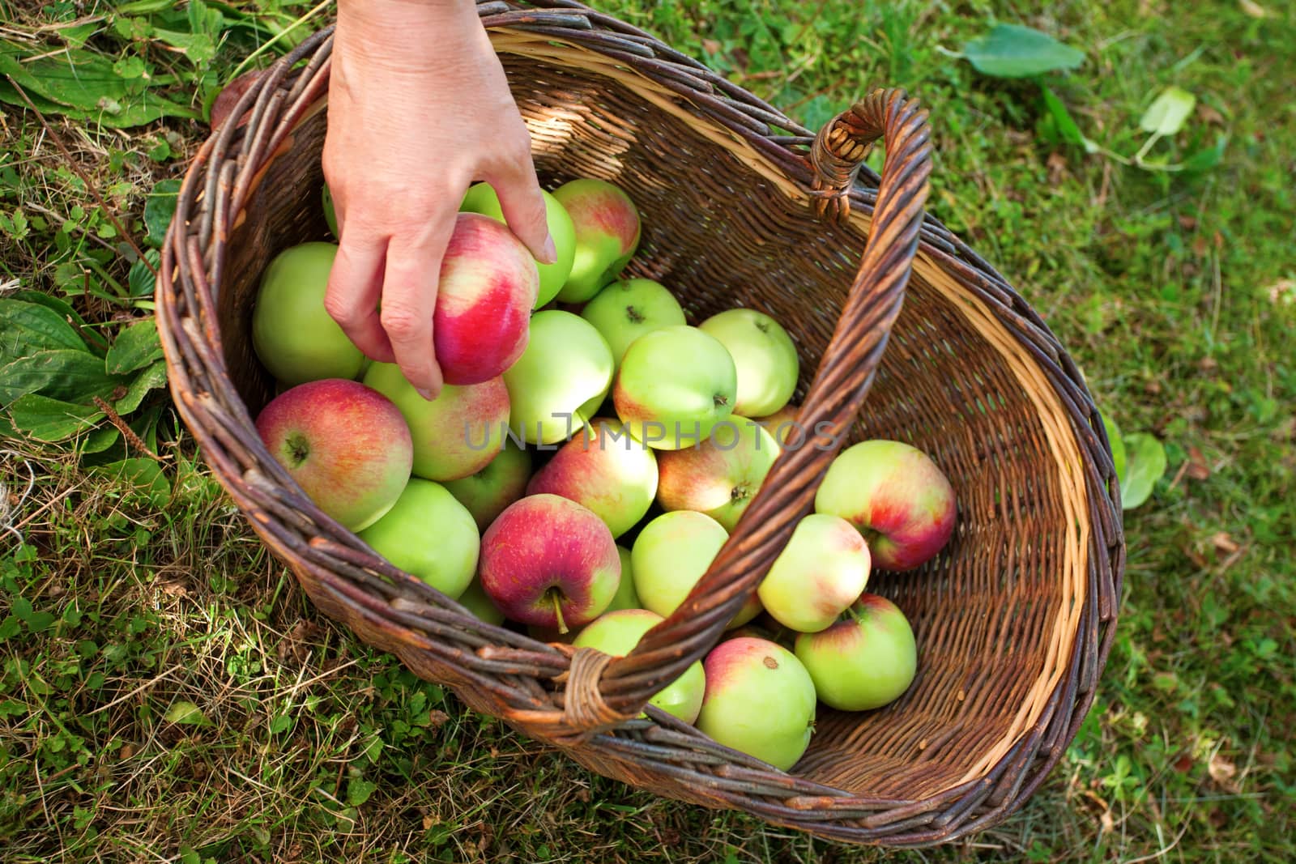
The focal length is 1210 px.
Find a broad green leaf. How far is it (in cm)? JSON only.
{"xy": [1019, 52], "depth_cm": 91.6}
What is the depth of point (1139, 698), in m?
0.775
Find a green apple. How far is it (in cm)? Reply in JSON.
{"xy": [891, 501], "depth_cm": 60.9}
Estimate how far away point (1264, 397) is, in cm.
92.4
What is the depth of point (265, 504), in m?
0.423
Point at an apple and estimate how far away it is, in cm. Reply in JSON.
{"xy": [483, 300], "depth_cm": 49.1}
